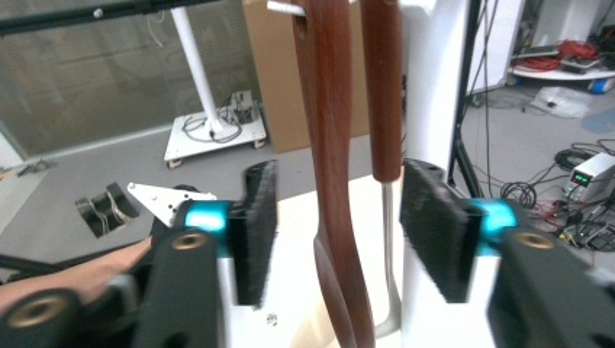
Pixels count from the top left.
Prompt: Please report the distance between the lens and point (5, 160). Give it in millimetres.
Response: about 2338 mm

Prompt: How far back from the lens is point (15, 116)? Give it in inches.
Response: about 88.1 in

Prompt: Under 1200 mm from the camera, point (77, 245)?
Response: no

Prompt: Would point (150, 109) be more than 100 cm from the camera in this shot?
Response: yes

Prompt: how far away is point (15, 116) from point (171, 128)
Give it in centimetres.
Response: about 103.7 cm

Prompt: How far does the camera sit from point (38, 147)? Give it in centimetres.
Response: about 238.1 cm

